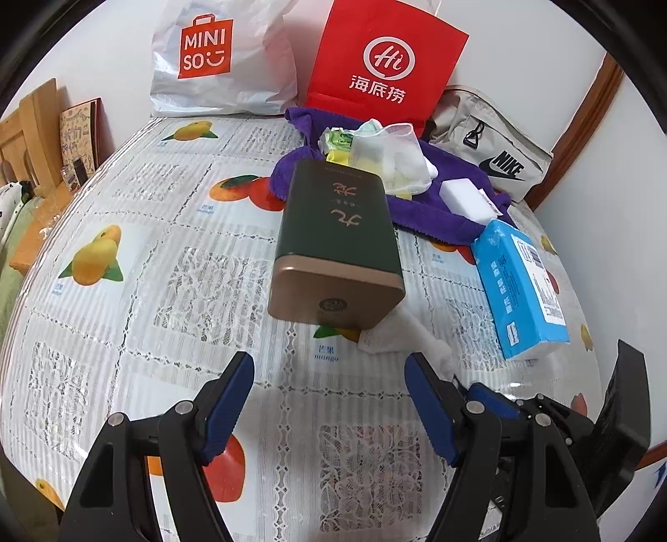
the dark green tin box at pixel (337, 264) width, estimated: 0.08 m
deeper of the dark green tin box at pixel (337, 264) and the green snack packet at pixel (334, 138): the green snack packet
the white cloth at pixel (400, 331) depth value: 0.20 m
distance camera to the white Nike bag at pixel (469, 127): 0.38 m
